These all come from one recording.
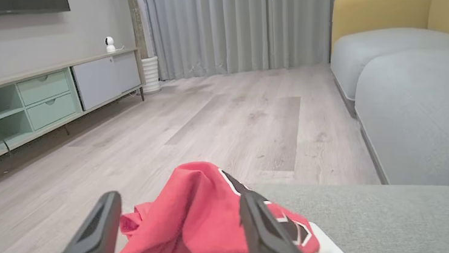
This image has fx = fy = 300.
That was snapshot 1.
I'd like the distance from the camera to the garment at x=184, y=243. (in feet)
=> ~0.7ft
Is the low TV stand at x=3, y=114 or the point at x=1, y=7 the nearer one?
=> the low TV stand at x=3, y=114
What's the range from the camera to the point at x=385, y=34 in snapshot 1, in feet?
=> ~7.0ft
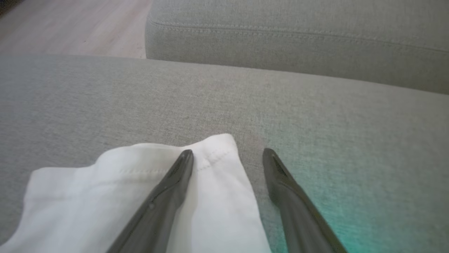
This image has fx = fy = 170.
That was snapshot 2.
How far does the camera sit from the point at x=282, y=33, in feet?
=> ~0.7ft
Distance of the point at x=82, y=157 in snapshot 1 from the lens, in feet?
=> ~5.4ft
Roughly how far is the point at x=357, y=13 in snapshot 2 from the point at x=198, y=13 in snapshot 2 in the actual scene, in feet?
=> ~0.7ft
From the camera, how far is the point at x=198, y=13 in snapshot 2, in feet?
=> ~0.8ft
